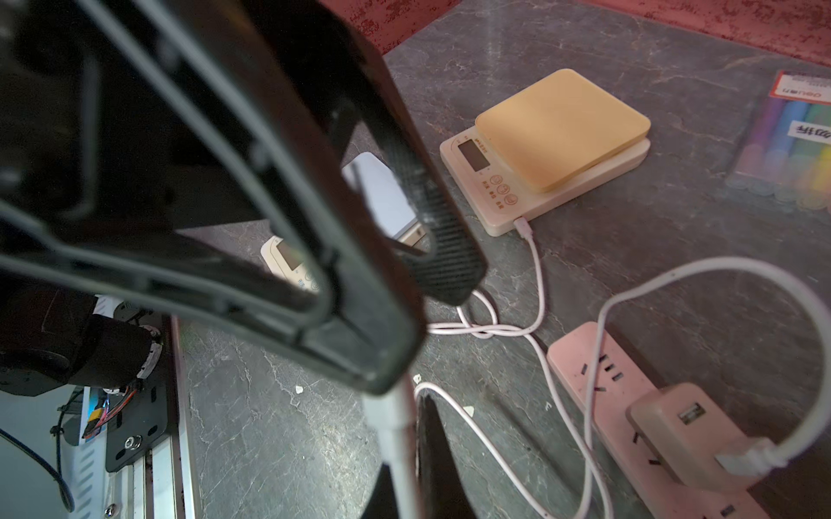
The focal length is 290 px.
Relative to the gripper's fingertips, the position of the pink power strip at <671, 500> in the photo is lower.
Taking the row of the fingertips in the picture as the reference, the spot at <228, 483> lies below it.
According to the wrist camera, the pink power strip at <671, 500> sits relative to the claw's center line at 100 mm down.
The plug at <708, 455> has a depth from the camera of 135 mm.
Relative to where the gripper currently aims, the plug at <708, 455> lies 138 mm to the right and 51 mm down.
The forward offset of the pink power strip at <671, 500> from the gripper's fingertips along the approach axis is 27 mm.
